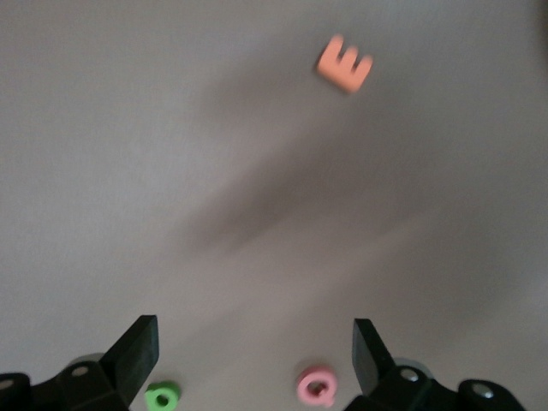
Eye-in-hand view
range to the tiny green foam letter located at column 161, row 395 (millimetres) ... 271
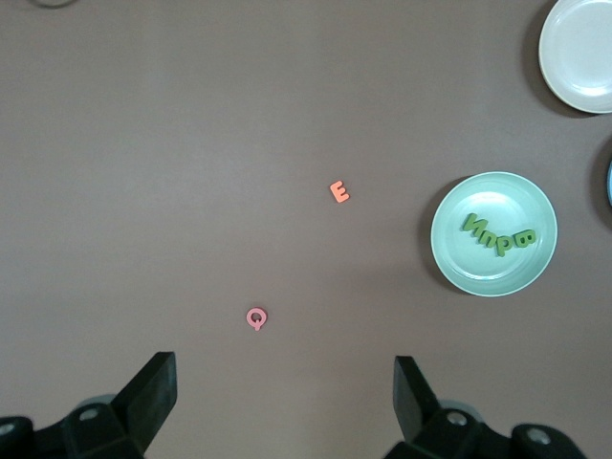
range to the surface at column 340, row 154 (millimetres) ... 599
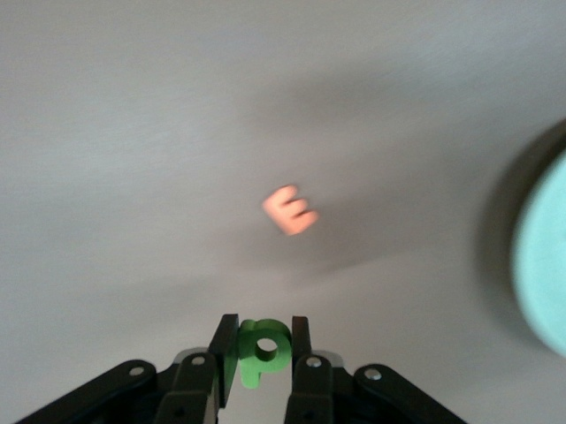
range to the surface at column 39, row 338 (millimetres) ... 265
